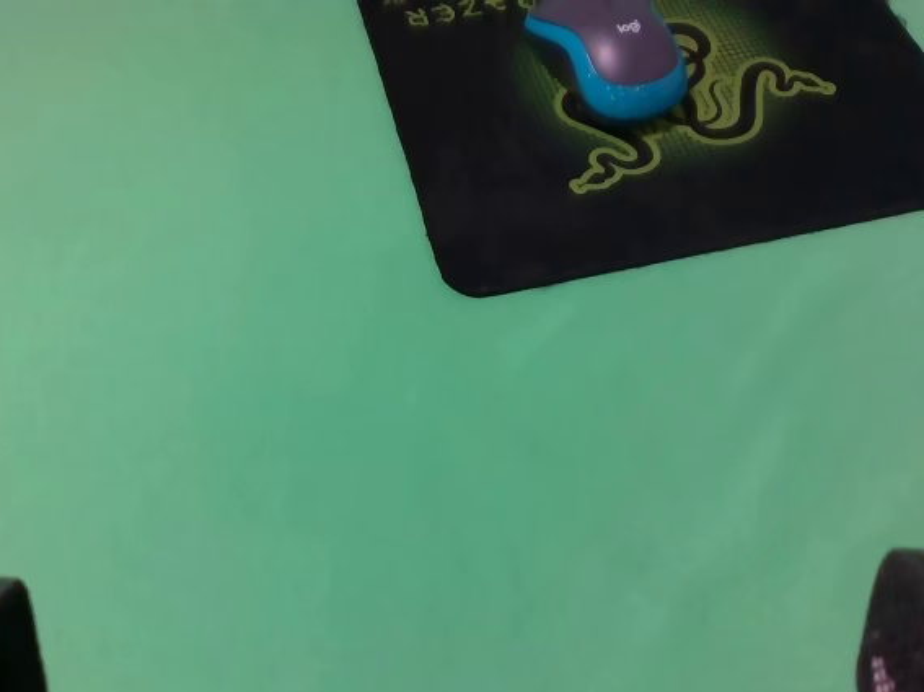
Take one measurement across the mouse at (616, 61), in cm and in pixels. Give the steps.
Physical size: about 7.0 cm
Edge pixels: (546, 61), (683, 61)
Size in the image = 683 - 546 = 137 px
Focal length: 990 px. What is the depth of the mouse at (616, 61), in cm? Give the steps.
Depth = focal length * physical size / size in the image = 990 * 7.0 / 137 = 50.6 cm
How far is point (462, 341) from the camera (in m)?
0.435
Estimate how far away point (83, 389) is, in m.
0.419
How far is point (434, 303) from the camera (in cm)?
44.6
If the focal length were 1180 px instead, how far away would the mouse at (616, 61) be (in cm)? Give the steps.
Depth = focal length * physical size / size in the image = 1180 * 7.0 / 137 = 60.3 cm
